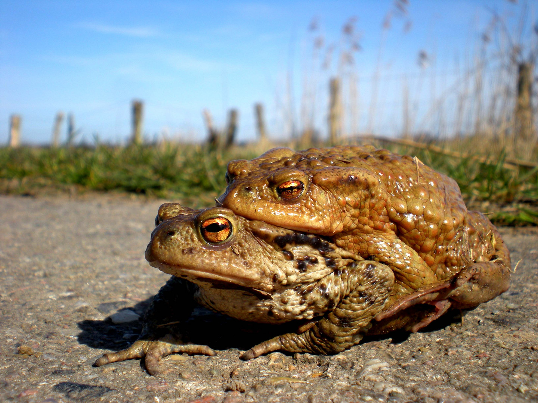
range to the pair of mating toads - 17 cm.
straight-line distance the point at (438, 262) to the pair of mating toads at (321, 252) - 4 cm.
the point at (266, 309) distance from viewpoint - 17 cm.
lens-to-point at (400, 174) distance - 18 cm.
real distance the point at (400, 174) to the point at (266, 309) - 5 cm.
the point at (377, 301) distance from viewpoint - 17 cm.
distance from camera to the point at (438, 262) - 18 cm.
